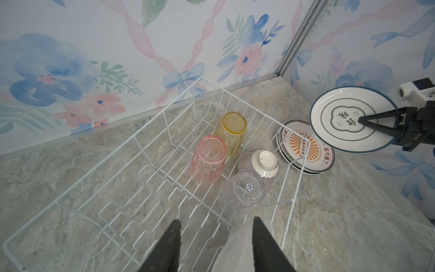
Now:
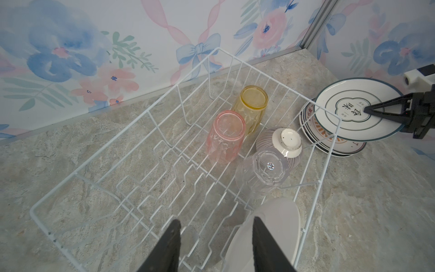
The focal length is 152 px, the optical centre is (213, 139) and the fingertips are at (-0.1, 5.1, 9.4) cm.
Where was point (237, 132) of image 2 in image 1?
[219, 155]
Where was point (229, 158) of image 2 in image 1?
[212, 179]
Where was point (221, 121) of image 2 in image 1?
[204, 145]
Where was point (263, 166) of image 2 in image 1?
[244, 187]
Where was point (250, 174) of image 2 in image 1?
[231, 195]
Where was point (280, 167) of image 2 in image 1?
[258, 188]
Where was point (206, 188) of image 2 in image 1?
[190, 209]
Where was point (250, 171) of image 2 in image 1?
[232, 192]
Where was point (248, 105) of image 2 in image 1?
[229, 130]
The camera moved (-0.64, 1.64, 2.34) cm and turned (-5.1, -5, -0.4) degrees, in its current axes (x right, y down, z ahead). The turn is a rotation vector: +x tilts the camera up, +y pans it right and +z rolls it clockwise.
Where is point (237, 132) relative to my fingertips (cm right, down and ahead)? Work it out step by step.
In image 1: (219, 155)
Lens distortion: small, but non-square pixels can throw off triangulation
Estimated depth ≈ 29.0 cm
Right of the camera = (x - centre x) * depth / focal length = (237 - 213) * 29.0 / 152 = 4.6 cm
Down from the camera = (y - centre y) * depth / focal length = (132 - 139) * 29.0 / 152 = -1.3 cm
From the fingertips = (right, down, depth) - fingertips = (4.6, -1.3, 29.0) - (-0.1, 5.1, 9.4) = (4.7, -6.4, 19.6) cm
Would the fingertips close on that exact spot? no
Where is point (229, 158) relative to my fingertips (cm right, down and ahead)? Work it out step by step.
In image 1: (212, 179)
Lens distortion: small
Without the rotation = (212, 179) rotated by (5.1, 5, 0.4) degrees = (225, 165)
Parallax in y = 165 - 158 = 7 px, too small to triangulate
Estimated depth ≈ 34.2 cm
Right of the camera ≈ 3.4 cm
Down from the camera ≈ 3.8 cm
From the fingertips = (right, down, depth) - fingertips = (3.4, 3.8, 34.2) - (-0.1, 5.1, 9.4) = (3.5, -1.3, 24.8) cm
Would the fingertips close on that exact spot? no
